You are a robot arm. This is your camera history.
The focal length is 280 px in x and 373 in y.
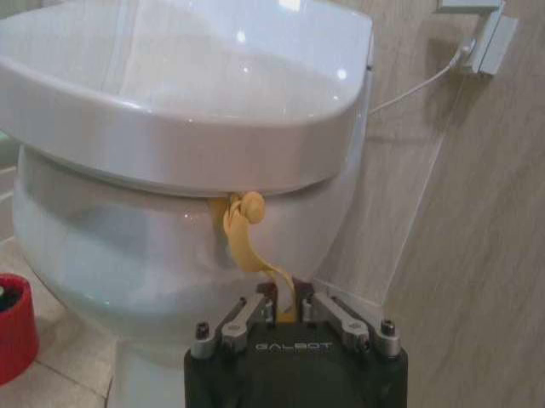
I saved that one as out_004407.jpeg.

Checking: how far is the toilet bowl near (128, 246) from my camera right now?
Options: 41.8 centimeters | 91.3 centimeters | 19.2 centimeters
19.2 centimeters
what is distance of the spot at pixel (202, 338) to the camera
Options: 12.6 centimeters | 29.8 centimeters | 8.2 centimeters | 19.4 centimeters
12.6 centimeters
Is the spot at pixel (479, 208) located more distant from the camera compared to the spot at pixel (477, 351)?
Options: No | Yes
Yes
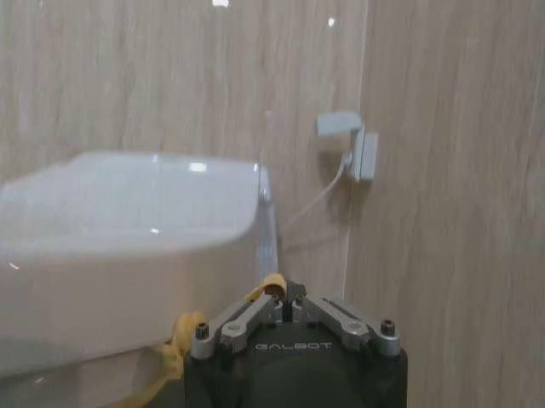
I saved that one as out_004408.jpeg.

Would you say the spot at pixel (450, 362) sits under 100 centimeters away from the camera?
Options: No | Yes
Yes
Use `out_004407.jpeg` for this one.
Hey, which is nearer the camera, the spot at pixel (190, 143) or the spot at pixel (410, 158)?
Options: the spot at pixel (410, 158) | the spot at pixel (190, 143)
the spot at pixel (190, 143)
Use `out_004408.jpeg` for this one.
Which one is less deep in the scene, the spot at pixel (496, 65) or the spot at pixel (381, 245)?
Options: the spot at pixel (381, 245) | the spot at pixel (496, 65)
the spot at pixel (496, 65)
